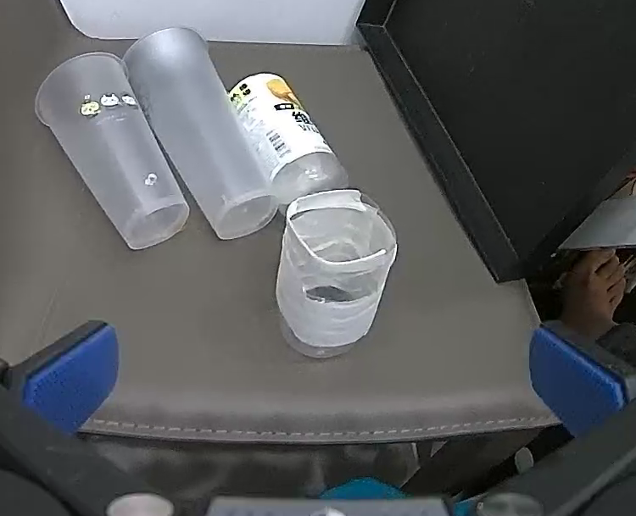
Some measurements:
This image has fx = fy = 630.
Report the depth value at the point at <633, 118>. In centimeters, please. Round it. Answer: It's roughly 40 centimeters from the lens.
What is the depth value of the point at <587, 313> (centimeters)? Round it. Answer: I'd estimate 70 centimeters.
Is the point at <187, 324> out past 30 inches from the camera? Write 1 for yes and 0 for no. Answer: 0
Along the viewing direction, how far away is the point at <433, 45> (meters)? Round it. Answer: It's 0.60 meters away.
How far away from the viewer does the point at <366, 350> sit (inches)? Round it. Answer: It's 18 inches away.
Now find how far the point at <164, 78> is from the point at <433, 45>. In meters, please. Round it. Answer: ~0.27 meters
